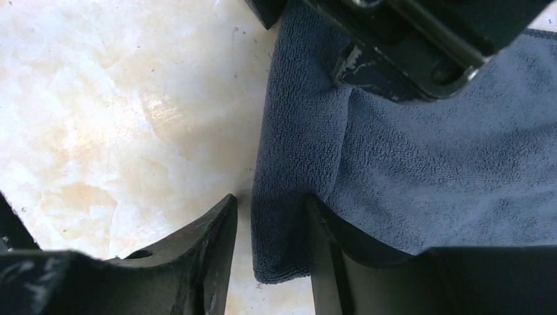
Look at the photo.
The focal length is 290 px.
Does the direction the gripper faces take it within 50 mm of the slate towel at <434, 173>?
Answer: No.
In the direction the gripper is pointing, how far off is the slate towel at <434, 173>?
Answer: Something like 1.6 cm.
